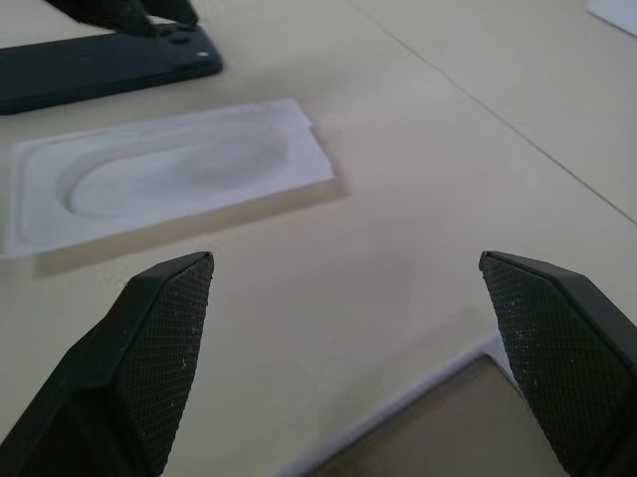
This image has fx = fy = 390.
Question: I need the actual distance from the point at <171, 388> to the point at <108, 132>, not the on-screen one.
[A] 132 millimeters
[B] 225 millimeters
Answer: B

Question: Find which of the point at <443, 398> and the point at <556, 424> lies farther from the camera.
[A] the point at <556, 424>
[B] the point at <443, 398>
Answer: B

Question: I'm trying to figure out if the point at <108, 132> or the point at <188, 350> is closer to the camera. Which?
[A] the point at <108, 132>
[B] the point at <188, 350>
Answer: B

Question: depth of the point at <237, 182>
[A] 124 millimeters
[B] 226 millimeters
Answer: B

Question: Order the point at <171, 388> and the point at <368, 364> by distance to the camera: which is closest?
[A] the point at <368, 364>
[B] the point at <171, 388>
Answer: B

